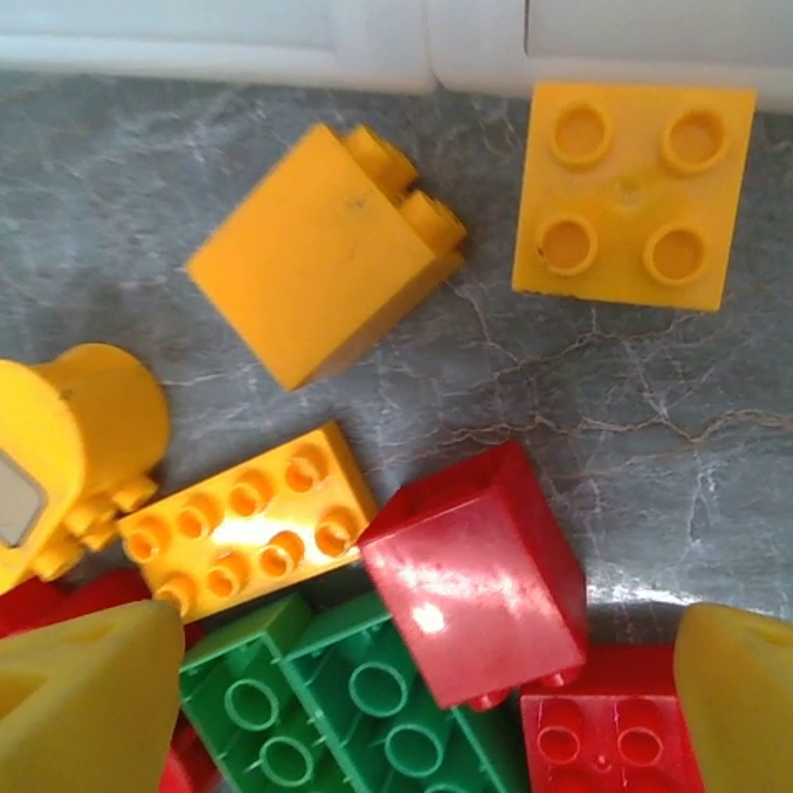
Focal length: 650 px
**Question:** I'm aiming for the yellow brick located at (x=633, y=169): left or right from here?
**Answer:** Right

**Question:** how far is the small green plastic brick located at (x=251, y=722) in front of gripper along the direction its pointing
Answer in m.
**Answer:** 0.032 metres

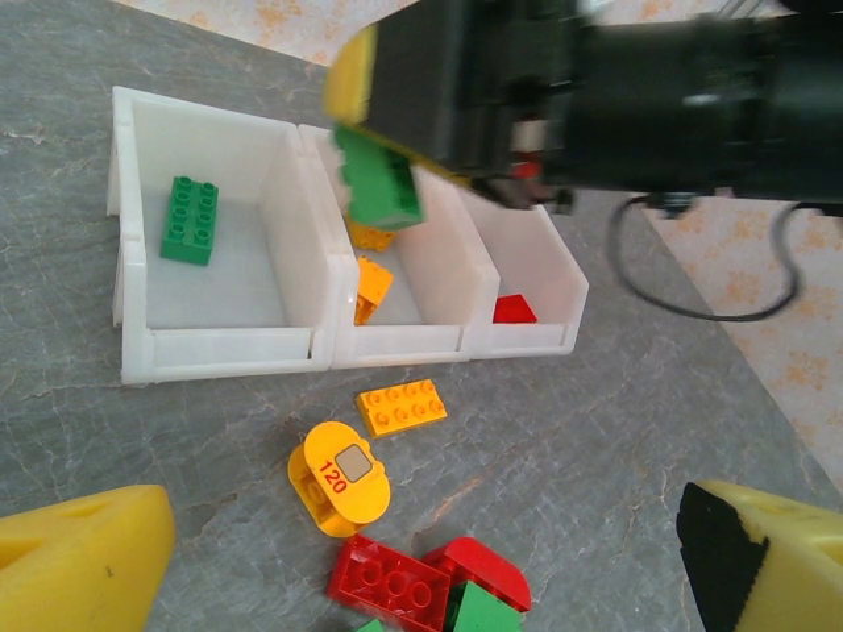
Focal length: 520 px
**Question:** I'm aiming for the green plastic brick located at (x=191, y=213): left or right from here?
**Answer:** Left

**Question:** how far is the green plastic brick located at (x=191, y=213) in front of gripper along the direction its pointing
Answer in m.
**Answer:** 0.289 metres

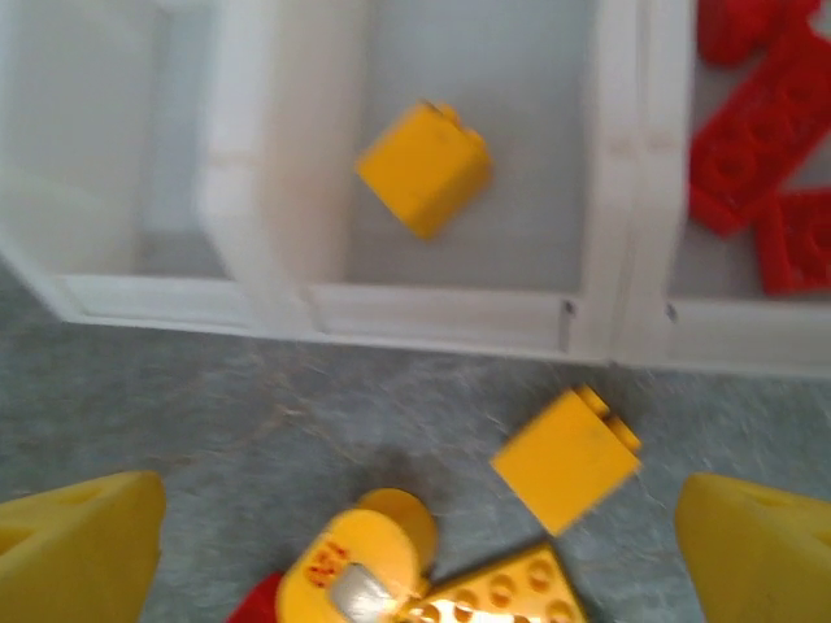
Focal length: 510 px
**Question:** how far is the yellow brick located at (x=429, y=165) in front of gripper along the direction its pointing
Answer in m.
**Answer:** 0.123 metres

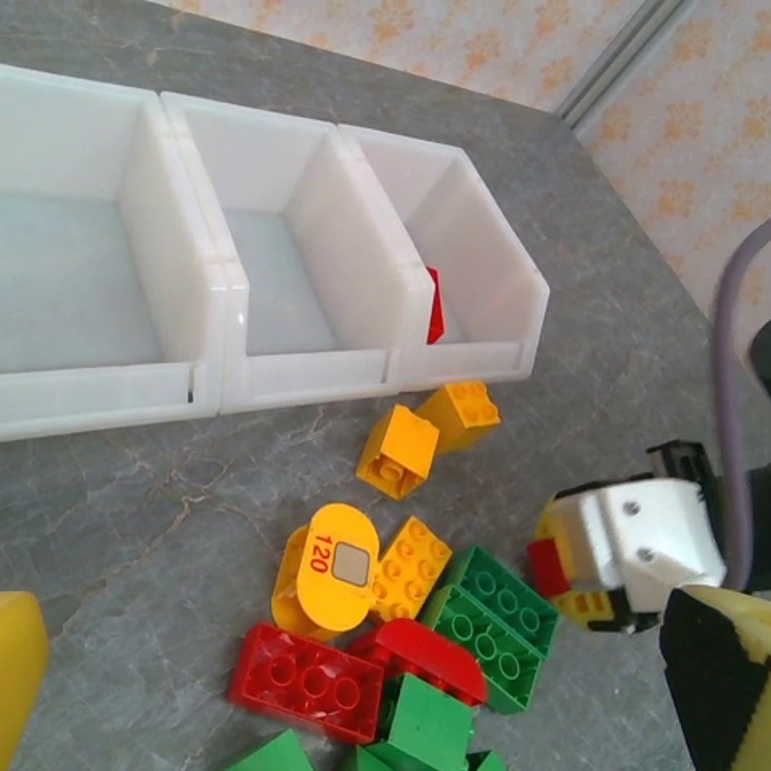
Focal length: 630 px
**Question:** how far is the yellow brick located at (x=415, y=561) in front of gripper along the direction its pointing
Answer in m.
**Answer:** 0.203 metres

